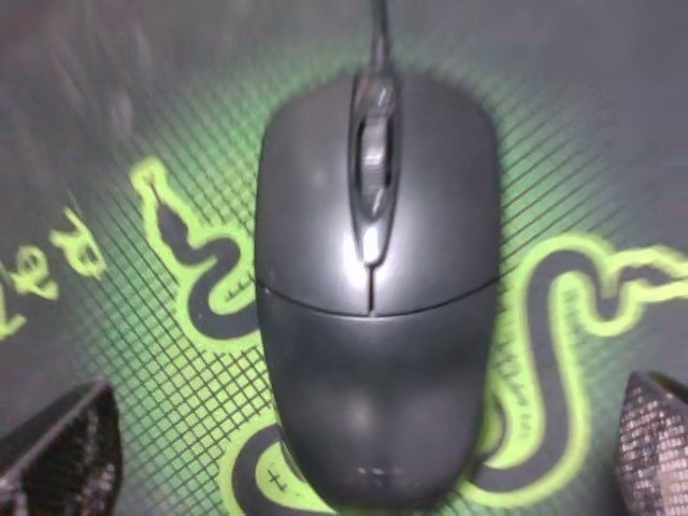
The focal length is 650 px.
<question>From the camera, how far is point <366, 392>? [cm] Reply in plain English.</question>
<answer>Point <366, 392> sits 13.9 cm from the camera.</answer>
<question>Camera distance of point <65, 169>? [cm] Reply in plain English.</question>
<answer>The camera sees point <65, 169> at a depth of 18.3 cm.</answer>
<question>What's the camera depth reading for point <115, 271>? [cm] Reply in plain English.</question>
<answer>The camera sees point <115, 271> at a depth of 18.3 cm.</answer>
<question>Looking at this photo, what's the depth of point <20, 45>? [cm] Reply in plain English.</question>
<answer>The camera's distance to point <20, 45> comes out to 18.2 cm.</answer>
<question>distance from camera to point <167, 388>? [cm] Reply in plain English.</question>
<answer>From the look of it, point <167, 388> is 18.4 cm from the camera.</answer>
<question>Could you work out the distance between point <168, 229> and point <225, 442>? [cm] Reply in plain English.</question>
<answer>A string stretched from point <168, 229> to point <225, 442> would measure 6.1 cm.</answer>
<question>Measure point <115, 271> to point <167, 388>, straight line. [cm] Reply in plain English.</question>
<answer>The distance separating point <115, 271> and point <167, 388> is roughly 3.6 cm.</answer>
